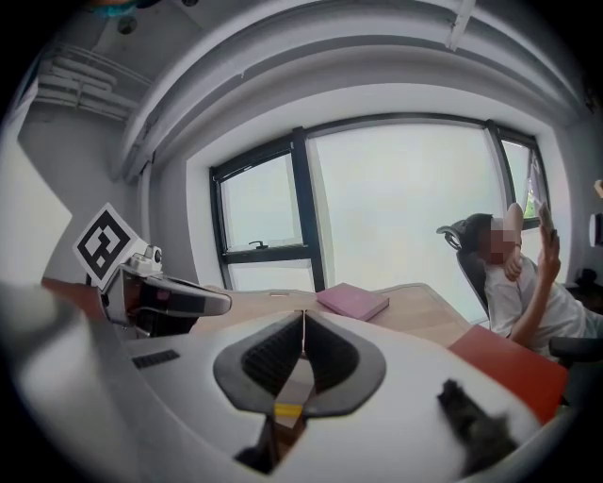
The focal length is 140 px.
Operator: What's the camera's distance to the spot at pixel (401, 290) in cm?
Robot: 51.5
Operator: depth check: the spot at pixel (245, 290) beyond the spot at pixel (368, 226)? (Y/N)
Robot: Y.
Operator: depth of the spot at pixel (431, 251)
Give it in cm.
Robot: 80.1
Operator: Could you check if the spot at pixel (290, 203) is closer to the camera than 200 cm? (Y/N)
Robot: Y.
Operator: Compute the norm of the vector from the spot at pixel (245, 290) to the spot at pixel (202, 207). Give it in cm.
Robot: 87.6
